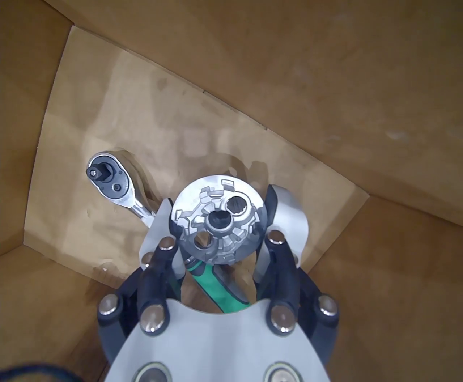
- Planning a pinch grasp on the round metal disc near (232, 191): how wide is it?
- The real width of the round metal disc near (232, 191) is roughly 2.0 in.
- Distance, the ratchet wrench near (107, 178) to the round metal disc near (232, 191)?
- The segment joining the ratchet wrench near (107, 178) and the round metal disc near (232, 191) has a length of 3.9 in.
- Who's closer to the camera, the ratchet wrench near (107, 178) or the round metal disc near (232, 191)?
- Out of the ratchet wrench near (107, 178) and the round metal disc near (232, 191), closest to the camera is the round metal disc.
